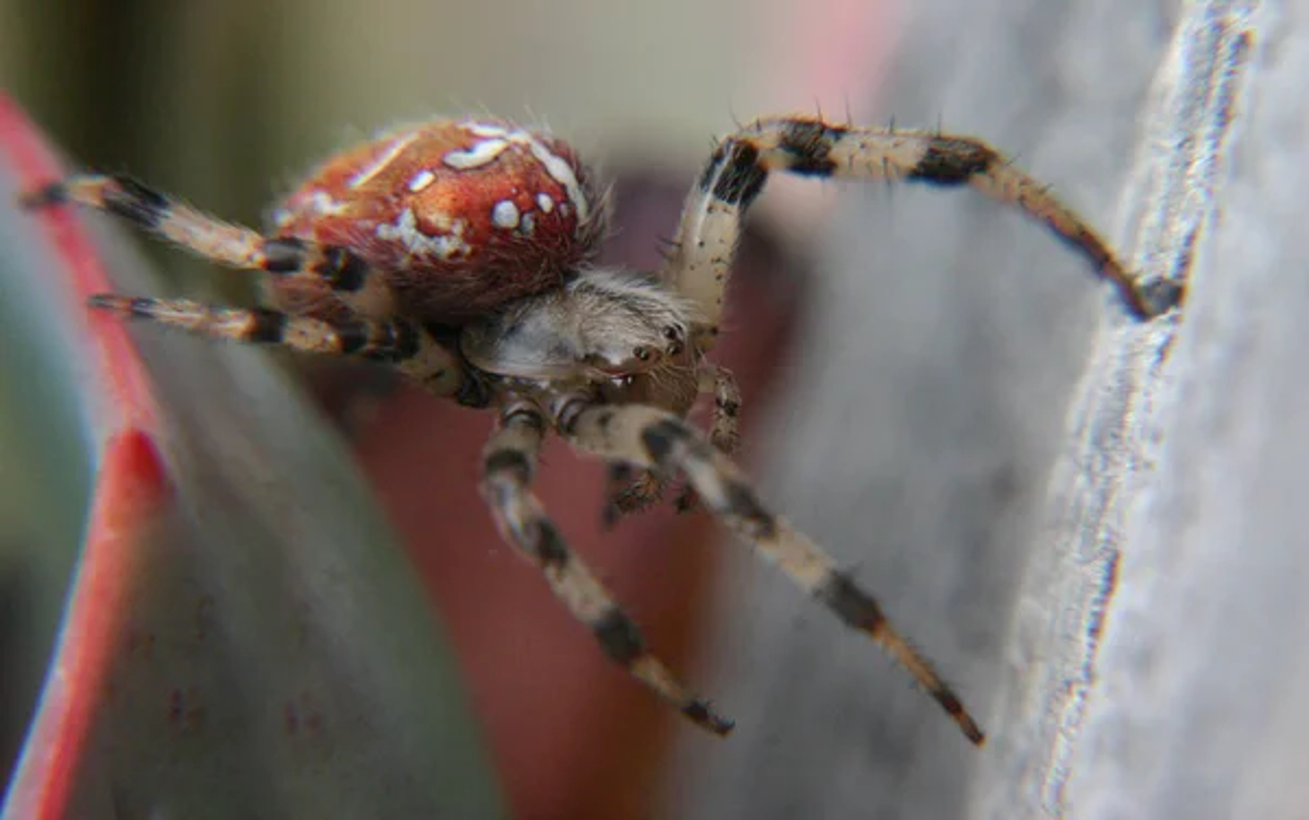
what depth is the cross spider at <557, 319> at 4.1 centimetres
